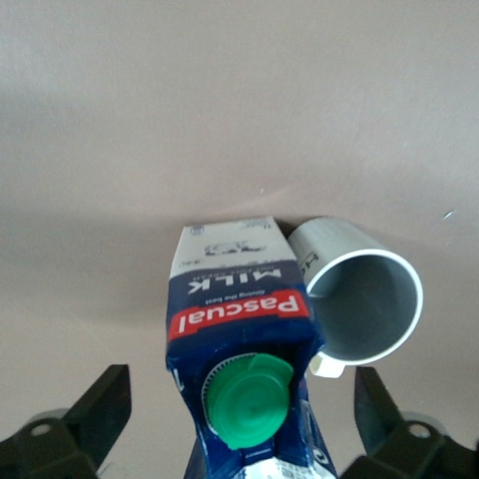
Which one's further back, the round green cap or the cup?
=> The farther one is the cup.
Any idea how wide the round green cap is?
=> About 3.3 centimetres.
